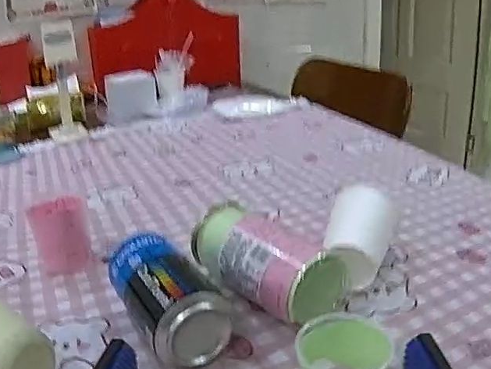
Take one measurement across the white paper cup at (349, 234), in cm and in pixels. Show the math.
True size ≈ 6.1 cm
Endpoints: (326, 227), (389, 246)
Size in pixels = sqrt((389 - 326)^2 + (246 - 227)^2) = 66 px
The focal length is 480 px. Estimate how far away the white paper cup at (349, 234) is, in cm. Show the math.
Depth = focal length * true size / size in pixels = 480 * 6.1 / 66 = 44.4 cm
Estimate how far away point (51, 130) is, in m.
0.938
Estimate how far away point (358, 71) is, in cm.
114.3
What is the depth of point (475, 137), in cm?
239.3
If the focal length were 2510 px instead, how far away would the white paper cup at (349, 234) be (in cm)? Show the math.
Depth = focal length * true size / size in pixels = 2510 * 6.1 / 66 = 232.0 cm
